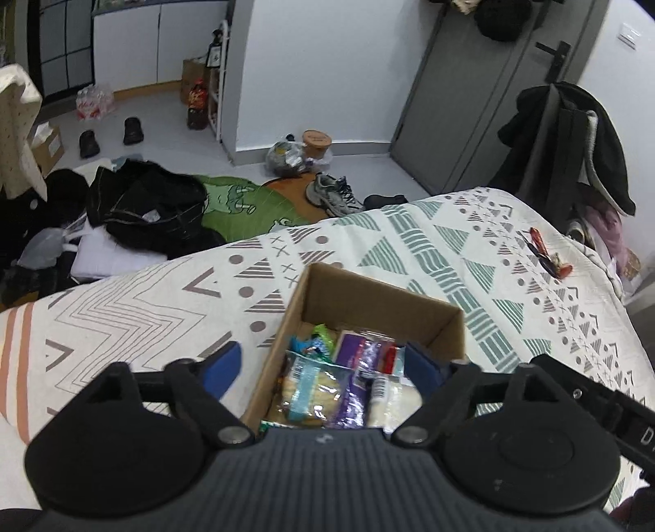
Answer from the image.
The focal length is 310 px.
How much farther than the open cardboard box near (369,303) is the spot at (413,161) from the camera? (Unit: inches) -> 50 inches
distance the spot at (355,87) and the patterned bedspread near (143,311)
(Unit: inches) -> 54 inches
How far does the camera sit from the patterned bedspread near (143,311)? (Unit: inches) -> 12 inches
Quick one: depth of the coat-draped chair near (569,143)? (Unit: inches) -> 21 inches
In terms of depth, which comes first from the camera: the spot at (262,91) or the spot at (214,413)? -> the spot at (214,413)
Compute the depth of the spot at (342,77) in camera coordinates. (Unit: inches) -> 47 inches
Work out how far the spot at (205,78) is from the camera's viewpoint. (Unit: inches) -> 51 inches
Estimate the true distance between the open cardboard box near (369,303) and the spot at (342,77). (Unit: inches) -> 51 inches
